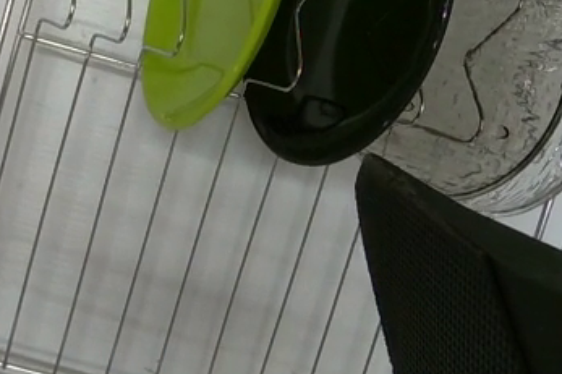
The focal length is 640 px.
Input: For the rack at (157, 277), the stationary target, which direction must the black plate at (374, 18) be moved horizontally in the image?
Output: Left
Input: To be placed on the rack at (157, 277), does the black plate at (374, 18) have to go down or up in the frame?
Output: Down
